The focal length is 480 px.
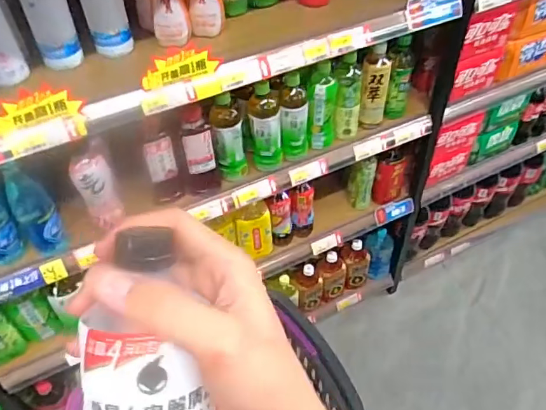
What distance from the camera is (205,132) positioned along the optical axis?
36.08 inches

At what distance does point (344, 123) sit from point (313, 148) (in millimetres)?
94

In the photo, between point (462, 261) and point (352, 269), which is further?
point (462, 261)

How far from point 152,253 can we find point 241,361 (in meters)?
0.069

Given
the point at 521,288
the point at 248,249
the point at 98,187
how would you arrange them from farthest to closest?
the point at 521,288 > the point at 248,249 > the point at 98,187

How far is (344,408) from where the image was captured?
1067 millimetres

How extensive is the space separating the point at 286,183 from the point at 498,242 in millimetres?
1281

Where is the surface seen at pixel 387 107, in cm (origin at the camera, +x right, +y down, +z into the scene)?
(27.6, -23.4, 115.1)

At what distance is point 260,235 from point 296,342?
0.959 feet

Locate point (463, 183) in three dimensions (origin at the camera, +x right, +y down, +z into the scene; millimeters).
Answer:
(632, -73, 1583)

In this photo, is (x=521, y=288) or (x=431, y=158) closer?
(x=431, y=158)

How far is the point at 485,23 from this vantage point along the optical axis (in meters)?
1.095

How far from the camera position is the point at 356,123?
1.122m

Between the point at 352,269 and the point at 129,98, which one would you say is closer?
the point at 129,98

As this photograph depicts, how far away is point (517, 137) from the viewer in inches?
60.27

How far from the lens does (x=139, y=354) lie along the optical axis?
0.696 ft

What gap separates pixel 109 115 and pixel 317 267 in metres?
0.912

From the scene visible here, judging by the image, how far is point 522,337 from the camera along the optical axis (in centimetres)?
161.8

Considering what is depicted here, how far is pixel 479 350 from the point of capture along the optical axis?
1641 millimetres

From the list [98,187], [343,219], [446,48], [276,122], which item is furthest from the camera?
[343,219]

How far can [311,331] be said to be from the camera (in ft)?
3.951

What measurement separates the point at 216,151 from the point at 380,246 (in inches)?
30.95

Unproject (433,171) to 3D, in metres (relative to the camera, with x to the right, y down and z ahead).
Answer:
(0.472, -0.098, 1.402)
